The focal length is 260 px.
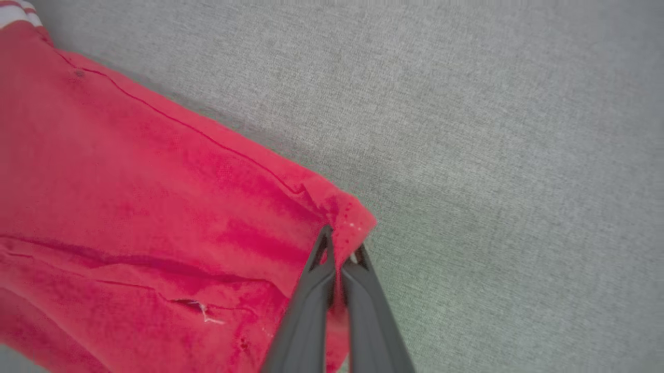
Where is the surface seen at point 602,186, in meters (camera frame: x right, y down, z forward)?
(0.168, 0.000, 0.153)

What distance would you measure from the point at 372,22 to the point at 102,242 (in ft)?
0.719

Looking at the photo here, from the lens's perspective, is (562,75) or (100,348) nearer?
(100,348)

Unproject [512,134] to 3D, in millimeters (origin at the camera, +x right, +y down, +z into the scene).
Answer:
(112, -32, 158)

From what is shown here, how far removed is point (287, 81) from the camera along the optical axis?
0.539 ft

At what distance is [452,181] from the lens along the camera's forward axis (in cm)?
15.3

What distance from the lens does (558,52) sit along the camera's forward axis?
17.0cm

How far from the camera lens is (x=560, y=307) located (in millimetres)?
143

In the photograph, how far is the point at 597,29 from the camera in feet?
0.580

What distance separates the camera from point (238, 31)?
171 mm

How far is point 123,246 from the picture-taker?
0.147 metres

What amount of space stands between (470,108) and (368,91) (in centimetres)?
6.5

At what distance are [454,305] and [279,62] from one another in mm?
182

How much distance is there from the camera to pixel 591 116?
0.161 m

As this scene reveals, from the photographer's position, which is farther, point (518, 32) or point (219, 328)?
point (518, 32)

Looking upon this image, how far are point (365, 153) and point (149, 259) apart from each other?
0.141m

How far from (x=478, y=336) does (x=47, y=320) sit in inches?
9.82

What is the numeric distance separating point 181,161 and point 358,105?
112mm

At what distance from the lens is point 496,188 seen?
5.99 inches

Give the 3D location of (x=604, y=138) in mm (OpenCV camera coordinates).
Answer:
(176, -31, 159)
